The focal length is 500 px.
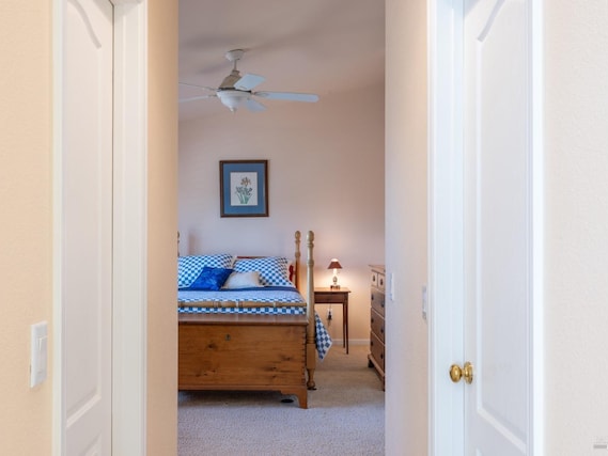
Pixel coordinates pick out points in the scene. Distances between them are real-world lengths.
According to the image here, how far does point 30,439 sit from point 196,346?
302 cm

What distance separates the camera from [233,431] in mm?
3406

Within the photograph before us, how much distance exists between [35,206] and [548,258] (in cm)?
88

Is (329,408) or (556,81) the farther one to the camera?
(329,408)

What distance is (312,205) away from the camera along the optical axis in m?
6.23

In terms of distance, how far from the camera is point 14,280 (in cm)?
81

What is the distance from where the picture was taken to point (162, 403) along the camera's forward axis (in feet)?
6.00

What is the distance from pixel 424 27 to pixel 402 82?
343 mm

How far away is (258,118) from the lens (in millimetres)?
6217

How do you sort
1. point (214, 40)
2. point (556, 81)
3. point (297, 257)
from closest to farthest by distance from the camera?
point (556, 81)
point (214, 40)
point (297, 257)

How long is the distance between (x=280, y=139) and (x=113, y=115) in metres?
4.78

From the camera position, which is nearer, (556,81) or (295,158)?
(556,81)

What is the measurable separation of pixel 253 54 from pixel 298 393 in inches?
111

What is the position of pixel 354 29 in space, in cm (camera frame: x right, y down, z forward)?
(41, -163, 415)

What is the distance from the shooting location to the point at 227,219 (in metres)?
6.21

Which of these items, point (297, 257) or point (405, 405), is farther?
point (297, 257)

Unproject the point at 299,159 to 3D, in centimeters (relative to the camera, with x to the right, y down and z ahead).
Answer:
(-5, -84, 624)

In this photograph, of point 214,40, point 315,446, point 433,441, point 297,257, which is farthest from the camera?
point 297,257

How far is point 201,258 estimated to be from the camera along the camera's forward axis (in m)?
5.56

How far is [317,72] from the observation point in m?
5.15

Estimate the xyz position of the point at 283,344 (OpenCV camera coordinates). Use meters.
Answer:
(-0.15, 0.88, 3.83)

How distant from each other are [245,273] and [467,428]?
398cm

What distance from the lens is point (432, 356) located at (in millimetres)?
1458
